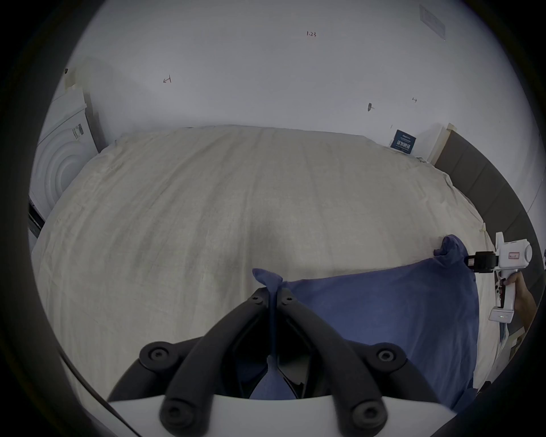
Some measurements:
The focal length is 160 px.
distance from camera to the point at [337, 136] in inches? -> 24.4 inches
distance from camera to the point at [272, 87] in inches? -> 21.7 inches
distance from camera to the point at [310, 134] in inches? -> 23.3 inches
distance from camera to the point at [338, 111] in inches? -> 24.2 inches
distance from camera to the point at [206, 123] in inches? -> 26.0 inches
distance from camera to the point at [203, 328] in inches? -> 6.0 inches
